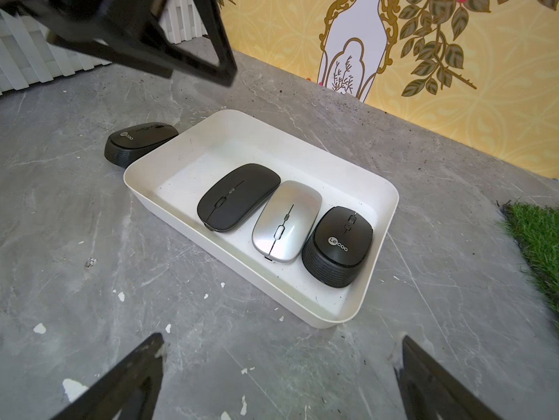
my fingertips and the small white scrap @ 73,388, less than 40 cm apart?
Yes.
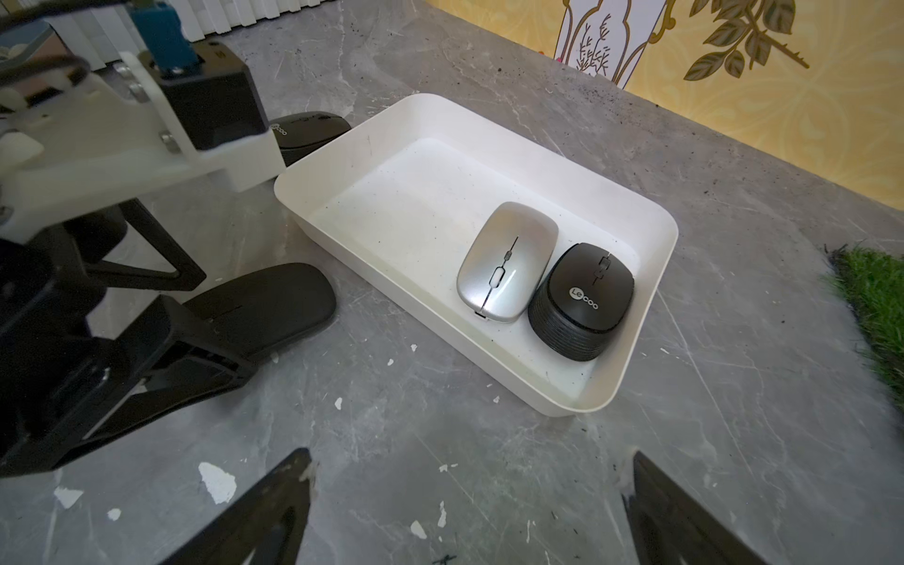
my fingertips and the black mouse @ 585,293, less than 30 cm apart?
Yes.
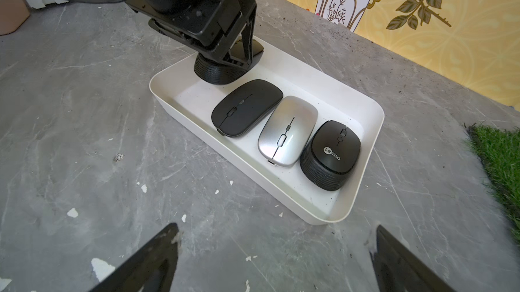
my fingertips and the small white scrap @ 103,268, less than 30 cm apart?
Yes.
